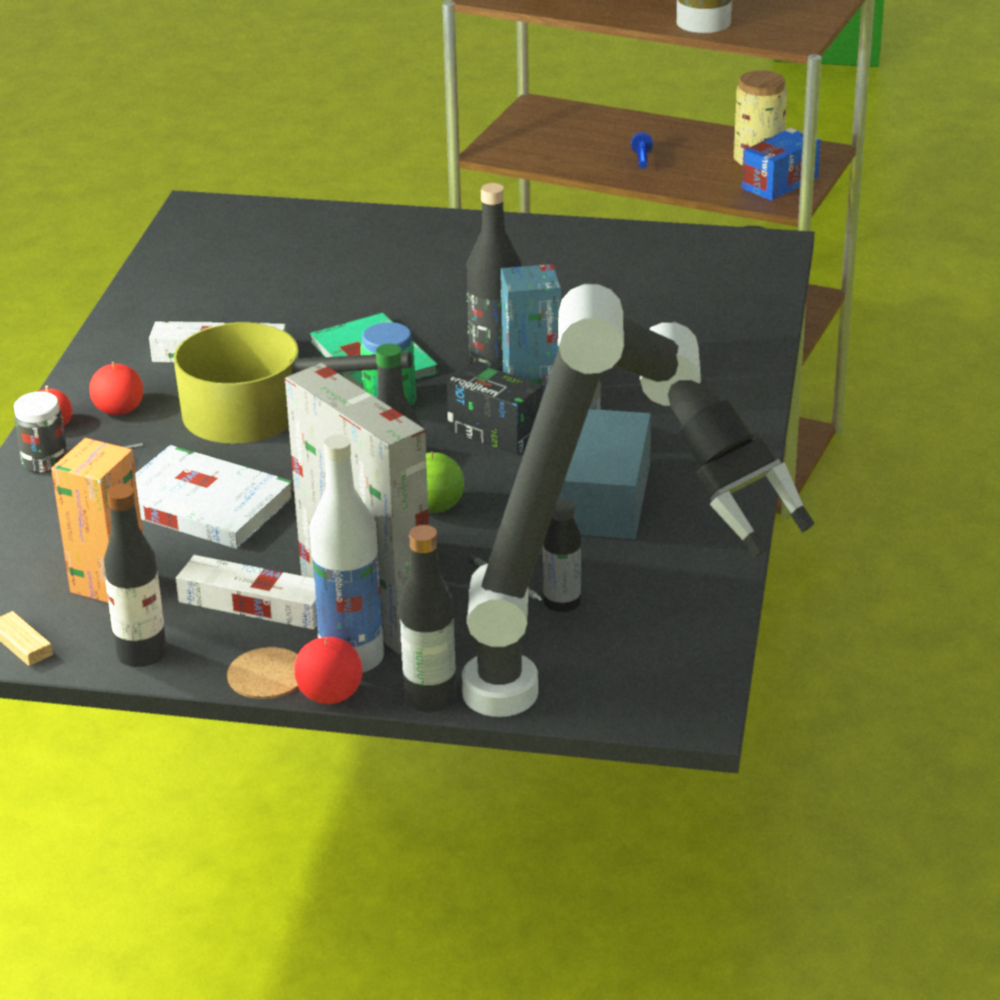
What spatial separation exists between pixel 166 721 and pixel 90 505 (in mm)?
961

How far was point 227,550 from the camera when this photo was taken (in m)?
2.92

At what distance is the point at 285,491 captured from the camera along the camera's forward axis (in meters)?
3.00

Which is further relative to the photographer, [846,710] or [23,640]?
[846,710]

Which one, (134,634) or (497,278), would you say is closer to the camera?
(134,634)

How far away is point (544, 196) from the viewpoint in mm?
5182

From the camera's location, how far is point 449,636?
2.60 meters

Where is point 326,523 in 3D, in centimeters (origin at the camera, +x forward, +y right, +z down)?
(260.2, -19.7, 2.7)

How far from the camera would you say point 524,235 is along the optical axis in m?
3.63

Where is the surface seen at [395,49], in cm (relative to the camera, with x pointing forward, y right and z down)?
(590.3, -26.9, -116.0)

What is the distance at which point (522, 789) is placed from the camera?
3499 millimetres

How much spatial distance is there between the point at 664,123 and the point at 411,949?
1629mm

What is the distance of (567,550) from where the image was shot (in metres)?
2.75

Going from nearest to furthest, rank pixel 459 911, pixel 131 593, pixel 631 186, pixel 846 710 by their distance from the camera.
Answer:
pixel 131 593 → pixel 459 911 → pixel 846 710 → pixel 631 186

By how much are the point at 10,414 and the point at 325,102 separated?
1535mm

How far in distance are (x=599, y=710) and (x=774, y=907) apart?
77.3 centimetres

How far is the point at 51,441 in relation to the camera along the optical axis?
3054mm

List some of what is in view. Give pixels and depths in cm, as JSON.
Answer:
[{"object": "bottle", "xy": [132, 585], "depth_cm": 265.8}]
